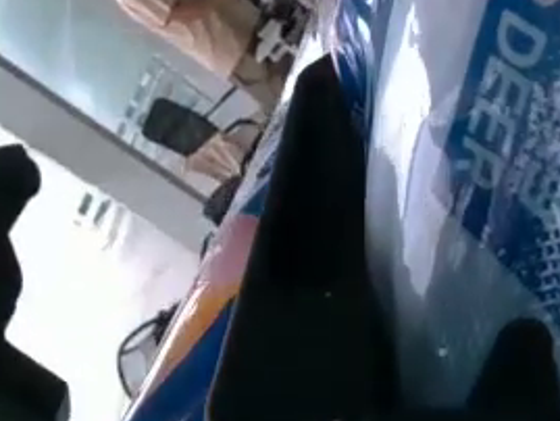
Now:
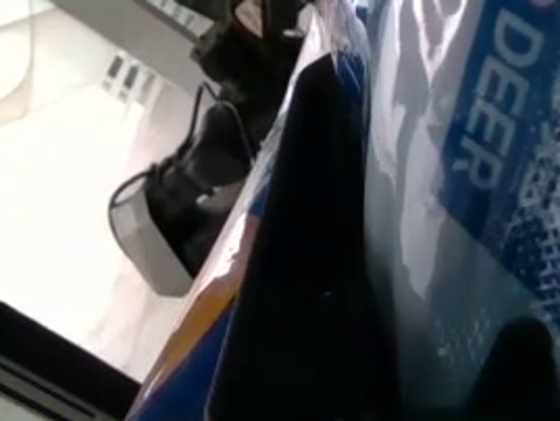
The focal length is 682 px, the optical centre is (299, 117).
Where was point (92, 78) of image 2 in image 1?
[65, 216]
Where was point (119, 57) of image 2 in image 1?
[89, 194]
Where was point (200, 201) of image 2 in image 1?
hidden
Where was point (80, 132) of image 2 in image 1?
[50, 270]
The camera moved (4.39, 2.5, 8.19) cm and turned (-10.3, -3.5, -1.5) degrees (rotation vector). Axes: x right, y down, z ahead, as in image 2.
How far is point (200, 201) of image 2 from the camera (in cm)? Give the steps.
Same point in image 1: hidden, so can't triangulate
Depth: about 67.4 cm
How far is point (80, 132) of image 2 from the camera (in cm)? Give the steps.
Same point in image 1: (50, 270)
Lens distortion: small
Corrected for the turn = (50, 270) rotated by (10.3, 3.5, 1.5) degrees = (99, 137)
Shift in x = 99 - 80 = 19 px
Pixels from centre = 99 - 299 = -200 px
Depth = (focal length * move right - pixels from centre * move ahead) / shift = (682 * 4.39 - (-200) * 8.19) / 19 = (2993.98 - (-1638)) / 19 = 4631.98 / 19 = 243.8 cm
